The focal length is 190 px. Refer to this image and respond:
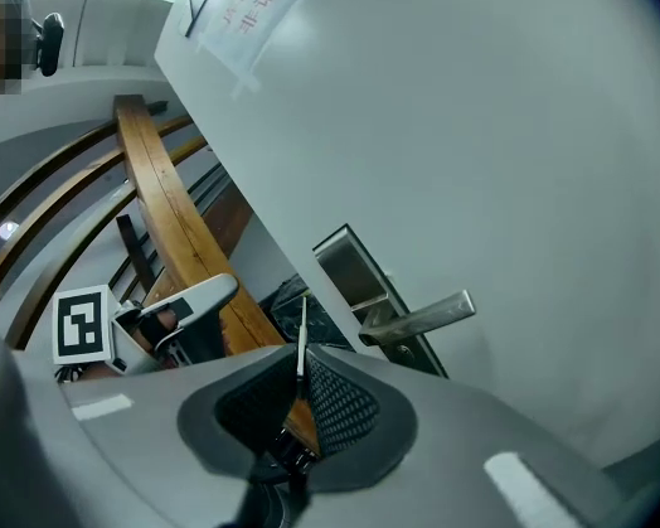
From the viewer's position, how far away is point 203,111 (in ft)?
0.887

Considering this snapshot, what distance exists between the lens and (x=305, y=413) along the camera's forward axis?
1.633ft

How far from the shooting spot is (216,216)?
756 millimetres

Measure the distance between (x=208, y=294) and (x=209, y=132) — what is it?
33.7 cm

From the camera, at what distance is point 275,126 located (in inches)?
8.85

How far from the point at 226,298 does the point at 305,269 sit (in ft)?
0.497

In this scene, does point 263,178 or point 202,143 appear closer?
point 263,178

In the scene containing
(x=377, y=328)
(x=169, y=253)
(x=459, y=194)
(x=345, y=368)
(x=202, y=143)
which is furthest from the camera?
(x=202, y=143)

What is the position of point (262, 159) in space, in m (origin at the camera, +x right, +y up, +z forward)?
(-0.102, 0.161, 0.257)

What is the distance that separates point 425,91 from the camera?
0.449 feet

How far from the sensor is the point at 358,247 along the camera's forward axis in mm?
239

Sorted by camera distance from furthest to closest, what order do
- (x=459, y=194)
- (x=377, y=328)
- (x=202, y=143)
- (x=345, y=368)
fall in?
1. (x=202, y=143)
2. (x=377, y=328)
3. (x=459, y=194)
4. (x=345, y=368)

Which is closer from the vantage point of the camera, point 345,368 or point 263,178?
point 345,368

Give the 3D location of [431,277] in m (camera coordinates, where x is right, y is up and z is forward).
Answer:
(0.121, -0.017, 0.215)

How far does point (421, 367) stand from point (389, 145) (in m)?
0.303

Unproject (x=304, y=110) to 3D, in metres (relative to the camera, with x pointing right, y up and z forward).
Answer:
(-0.029, 0.195, 0.198)

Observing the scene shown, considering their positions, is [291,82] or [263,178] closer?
[291,82]

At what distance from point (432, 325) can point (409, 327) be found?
0.024 meters

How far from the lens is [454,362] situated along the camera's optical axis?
241 millimetres

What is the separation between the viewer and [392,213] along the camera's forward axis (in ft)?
0.683

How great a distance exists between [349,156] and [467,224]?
5.86 inches

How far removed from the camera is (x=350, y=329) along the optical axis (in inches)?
12.34

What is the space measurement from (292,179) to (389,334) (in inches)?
9.18
